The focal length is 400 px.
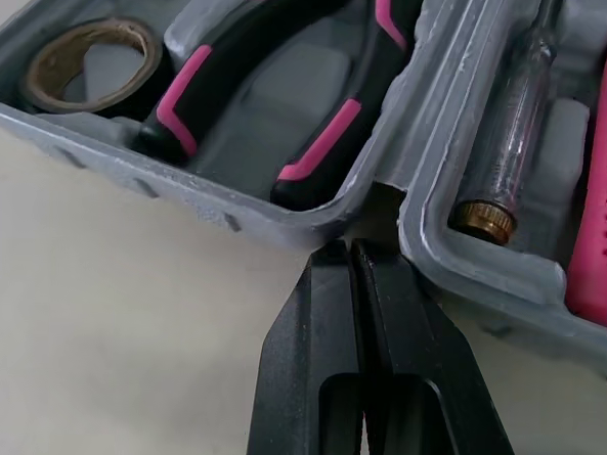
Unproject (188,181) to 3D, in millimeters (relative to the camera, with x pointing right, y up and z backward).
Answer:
(-27, 11, -94)

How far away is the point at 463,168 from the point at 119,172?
0.085m

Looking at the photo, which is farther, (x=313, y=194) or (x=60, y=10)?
(x=60, y=10)

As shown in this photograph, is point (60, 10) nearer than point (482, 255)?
No

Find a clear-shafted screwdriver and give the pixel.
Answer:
(512, 151)

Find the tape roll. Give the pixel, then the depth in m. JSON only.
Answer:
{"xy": [40, 73], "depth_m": 0.123}

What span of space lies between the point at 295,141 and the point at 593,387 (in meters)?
0.091

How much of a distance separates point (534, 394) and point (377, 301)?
0.149 feet

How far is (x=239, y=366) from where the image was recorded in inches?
3.68

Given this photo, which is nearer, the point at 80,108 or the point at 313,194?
the point at 313,194

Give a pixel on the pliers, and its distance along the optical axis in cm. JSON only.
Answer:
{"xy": [224, 47], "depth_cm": 11.6}

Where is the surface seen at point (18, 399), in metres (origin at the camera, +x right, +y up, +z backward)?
(-0.066, -0.040, -0.094)

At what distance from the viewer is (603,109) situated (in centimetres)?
10.1

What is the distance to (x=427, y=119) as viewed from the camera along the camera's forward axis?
3.75 inches

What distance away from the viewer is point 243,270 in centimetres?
10.3

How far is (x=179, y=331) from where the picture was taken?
0.098m

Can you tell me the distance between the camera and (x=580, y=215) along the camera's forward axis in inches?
3.76

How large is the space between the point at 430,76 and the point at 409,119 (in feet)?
0.051

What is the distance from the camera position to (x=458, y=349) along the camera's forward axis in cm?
6.5

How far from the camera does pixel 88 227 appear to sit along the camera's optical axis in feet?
0.366
